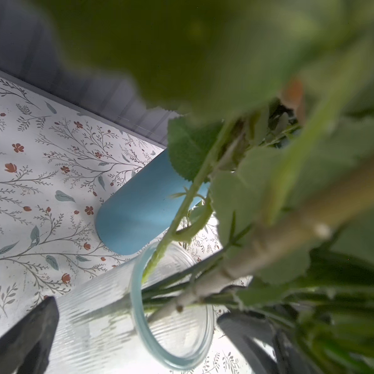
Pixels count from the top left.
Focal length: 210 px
forward gap from fingertips along the approach axis to the blue vase near (x=140, y=207): 18.4 cm
required lateral move for the blue vase near (x=140, y=207): left
